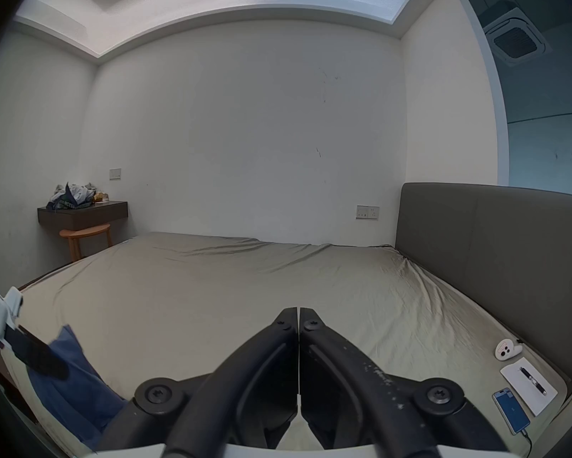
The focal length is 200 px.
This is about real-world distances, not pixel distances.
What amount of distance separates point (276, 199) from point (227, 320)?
96.7cm

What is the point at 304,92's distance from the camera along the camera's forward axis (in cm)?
123.7

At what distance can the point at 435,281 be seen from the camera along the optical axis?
81.9 cm

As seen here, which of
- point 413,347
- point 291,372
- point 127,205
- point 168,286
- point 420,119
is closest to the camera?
point 291,372

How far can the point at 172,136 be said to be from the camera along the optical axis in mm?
1324

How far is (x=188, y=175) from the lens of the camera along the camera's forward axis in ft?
4.551

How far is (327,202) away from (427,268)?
79.7 centimetres

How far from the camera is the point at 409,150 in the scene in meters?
1.256

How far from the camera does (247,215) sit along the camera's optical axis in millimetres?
1437

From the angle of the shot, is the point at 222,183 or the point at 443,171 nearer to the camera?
the point at 443,171

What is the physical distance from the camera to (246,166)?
136.3 cm

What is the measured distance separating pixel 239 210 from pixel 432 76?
1659 millimetres

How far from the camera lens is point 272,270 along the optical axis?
38.84 inches

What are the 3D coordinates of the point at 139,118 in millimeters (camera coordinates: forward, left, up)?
(1290, 1301, 928)

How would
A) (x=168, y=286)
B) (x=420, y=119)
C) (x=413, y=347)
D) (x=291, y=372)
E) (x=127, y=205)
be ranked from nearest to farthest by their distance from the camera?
(x=291, y=372) < (x=413, y=347) < (x=168, y=286) < (x=420, y=119) < (x=127, y=205)

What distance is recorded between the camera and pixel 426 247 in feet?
3.226

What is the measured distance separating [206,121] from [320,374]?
5.295 feet

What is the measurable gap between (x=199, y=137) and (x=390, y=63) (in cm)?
164.2

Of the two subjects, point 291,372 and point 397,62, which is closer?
point 291,372

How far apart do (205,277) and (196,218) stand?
0.744 metres

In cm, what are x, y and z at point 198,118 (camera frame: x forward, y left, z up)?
(129.3, 68.1, 82.3)

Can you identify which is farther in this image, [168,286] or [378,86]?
[378,86]

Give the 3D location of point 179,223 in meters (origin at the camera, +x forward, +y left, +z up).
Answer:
(1.468, 0.848, 0.039)
